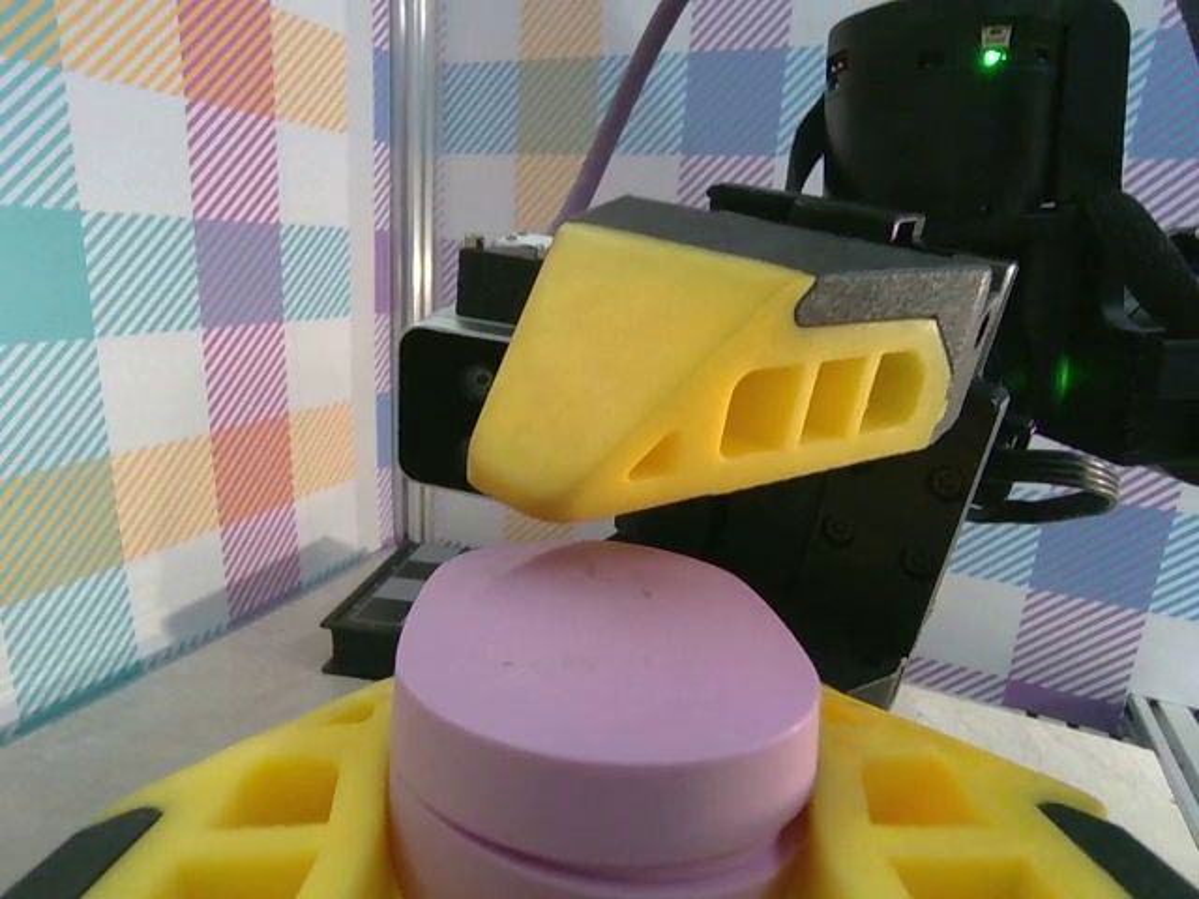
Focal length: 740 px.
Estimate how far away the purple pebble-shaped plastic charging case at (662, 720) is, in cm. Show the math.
True size ≈ 3.4 cm
Endpoints: (392, 720), (817, 720)
Size in pixels = 817 - 392 = 425 px
Distance = focal length · true size / size in pixels = 740 · 3.4 / 425 = 5.9 cm
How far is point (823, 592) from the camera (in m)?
0.144
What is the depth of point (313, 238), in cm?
70.2
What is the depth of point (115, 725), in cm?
50.5
